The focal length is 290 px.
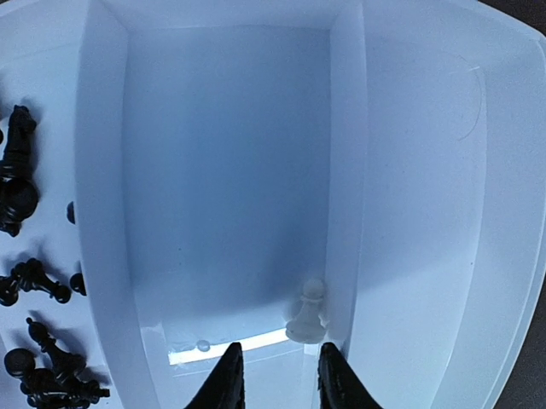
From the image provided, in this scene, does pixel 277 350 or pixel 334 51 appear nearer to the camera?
pixel 334 51

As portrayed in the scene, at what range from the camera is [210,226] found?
0.340 feet

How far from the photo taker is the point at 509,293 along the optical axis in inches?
3.62

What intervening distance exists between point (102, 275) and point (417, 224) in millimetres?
121

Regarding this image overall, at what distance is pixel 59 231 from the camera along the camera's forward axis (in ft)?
0.319

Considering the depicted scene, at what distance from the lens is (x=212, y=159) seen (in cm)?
10.0

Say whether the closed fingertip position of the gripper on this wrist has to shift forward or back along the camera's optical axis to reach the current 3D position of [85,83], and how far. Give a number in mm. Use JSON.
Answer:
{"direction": "back", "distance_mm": 25}

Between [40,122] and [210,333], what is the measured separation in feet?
0.377

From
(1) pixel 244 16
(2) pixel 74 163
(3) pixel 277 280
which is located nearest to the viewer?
(2) pixel 74 163

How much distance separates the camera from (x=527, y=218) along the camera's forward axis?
85mm

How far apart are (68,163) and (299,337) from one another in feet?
0.369

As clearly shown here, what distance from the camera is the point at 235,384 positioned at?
7.4cm

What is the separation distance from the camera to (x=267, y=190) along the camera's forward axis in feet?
0.340

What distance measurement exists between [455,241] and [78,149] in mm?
149

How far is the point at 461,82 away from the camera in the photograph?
0.340 ft

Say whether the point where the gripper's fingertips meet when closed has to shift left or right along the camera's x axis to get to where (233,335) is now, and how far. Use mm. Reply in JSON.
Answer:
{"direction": "left", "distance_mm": 20}

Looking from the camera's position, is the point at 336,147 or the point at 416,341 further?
the point at 416,341

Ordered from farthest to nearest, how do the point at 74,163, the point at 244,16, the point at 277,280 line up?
the point at 277,280 > the point at 244,16 > the point at 74,163

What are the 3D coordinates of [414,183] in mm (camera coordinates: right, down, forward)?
(55, -8, 108)

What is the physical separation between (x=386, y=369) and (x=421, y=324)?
0.029 m

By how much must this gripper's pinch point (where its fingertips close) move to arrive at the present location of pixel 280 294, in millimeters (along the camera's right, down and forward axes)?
(-1, -18, 18)

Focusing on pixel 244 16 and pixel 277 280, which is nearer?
pixel 244 16

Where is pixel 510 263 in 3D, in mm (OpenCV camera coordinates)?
(99, 26, 93)

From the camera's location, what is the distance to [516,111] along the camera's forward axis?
0.088 meters

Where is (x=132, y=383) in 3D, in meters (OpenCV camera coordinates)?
(-0.058, 0.073, 0.091)

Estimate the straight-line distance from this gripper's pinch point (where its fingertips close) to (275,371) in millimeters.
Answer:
32

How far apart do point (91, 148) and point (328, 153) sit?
3.19 inches
